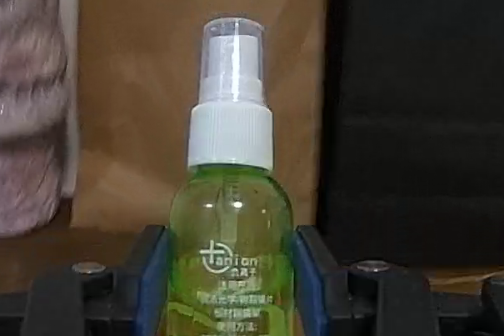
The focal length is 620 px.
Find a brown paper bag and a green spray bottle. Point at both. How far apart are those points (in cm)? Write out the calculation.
Brown paper bag: pixel (152, 67), depth ≈ 50.9 cm
Green spray bottle: pixel (230, 283), depth ≈ 13.3 cm
Difference in the image plane ≈ 8.8 cm
Depth difference = 50.9 − 13.3 = 37.6 cm
Straight-line distance = √(difference in the image plane² + depth difference²) = √(8.8² + 37.6²) = 38.6 cm
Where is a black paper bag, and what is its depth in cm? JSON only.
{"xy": [482, 74], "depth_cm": 45.0}
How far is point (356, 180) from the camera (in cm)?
47.5
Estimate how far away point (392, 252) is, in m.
0.487
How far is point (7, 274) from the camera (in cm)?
44.7
